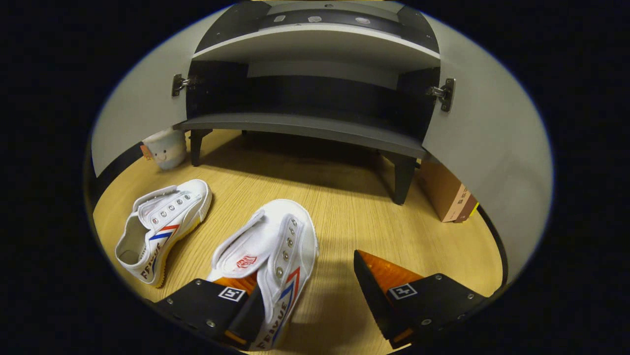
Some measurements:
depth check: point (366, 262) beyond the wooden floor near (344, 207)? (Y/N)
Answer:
N
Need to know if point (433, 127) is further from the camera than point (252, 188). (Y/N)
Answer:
N
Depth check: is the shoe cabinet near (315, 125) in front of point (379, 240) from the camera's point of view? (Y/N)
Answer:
N
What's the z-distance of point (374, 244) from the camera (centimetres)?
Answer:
18.2
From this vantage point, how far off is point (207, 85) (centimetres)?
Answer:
24.9
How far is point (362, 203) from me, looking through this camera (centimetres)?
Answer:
24.7
